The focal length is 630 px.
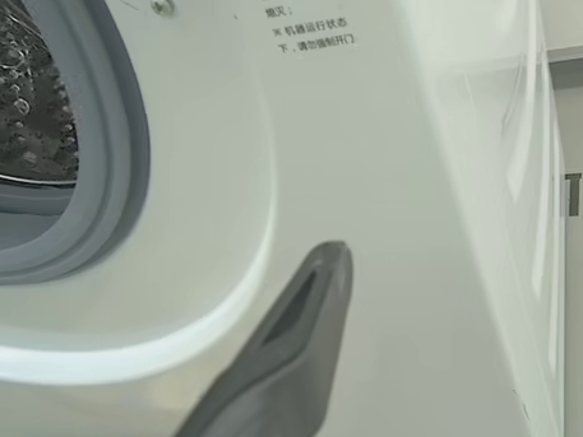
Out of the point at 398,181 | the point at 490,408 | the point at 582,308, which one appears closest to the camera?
the point at 398,181

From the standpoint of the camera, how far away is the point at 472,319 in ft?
0.959

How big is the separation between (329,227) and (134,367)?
7.52 inches

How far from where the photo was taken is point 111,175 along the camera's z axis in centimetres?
31.6

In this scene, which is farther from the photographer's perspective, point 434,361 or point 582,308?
point 582,308

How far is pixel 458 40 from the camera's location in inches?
9.95

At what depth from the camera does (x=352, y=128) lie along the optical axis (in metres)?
0.236

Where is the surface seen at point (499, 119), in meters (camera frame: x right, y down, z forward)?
(0.110, -0.054, 0.324)

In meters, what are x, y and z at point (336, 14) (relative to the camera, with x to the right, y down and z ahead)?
(0.014, -0.067, 0.207)

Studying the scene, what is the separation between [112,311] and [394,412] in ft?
0.575

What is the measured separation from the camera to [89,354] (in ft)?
1.427

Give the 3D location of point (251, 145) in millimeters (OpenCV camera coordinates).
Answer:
(-16, -30, 271)

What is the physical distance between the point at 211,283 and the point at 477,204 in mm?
155

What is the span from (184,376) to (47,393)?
11.6cm

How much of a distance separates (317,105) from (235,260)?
0.391 feet

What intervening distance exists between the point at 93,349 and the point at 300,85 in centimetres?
27.0

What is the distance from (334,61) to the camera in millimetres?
219

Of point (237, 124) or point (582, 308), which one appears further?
point (582, 308)

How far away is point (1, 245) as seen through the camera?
0.397 m

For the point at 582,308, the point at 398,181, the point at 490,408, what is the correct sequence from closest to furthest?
the point at 398,181
the point at 490,408
the point at 582,308

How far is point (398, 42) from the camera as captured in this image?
207 mm

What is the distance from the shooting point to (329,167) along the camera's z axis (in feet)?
0.829
